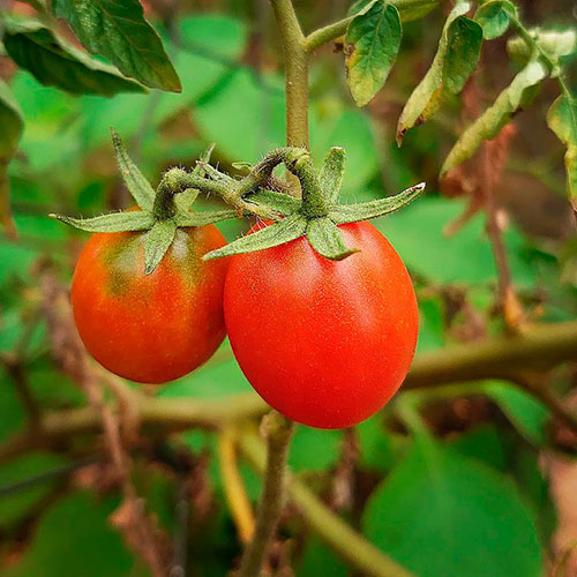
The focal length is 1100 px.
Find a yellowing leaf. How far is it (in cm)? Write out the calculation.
Pixel: (444, 68)
Opposite edges: (399, 144), (470, 5)
Span in the image = √((470 - 399)² + (144 - 5)²) = 156 px
Actual span ≈ 2.9 cm
Distance from the camera = focal length · actual span / span in the image = 1100 · 2.9 / 156 = 20.4 cm
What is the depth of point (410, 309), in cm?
20.7
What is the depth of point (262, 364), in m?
0.203
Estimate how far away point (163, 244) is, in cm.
21.4
